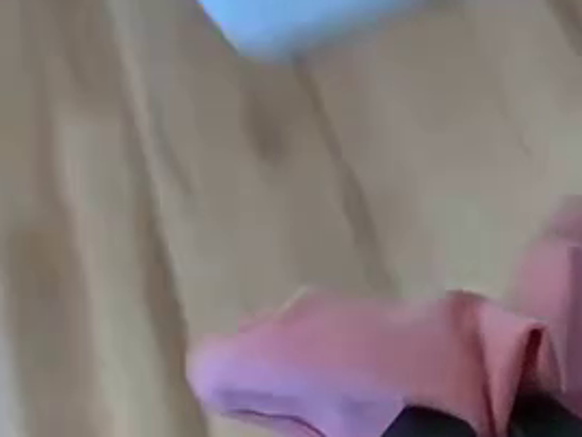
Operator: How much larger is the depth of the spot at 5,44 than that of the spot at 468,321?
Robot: 34.5 cm
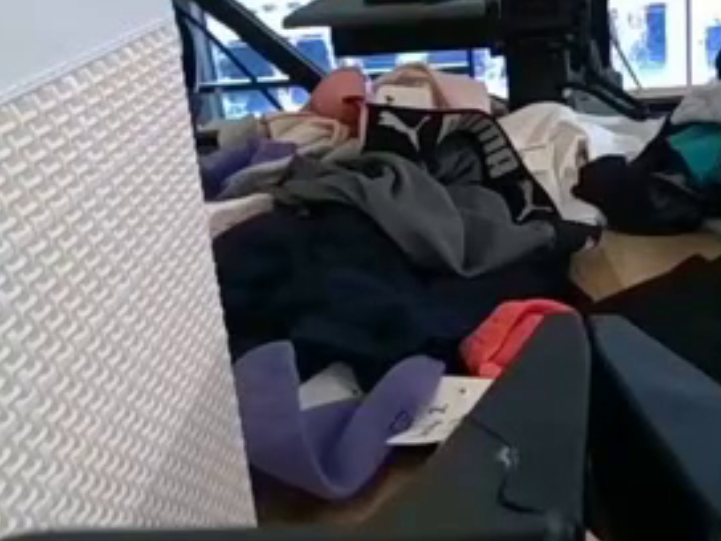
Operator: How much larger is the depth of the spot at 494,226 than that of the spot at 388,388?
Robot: 11.9 cm
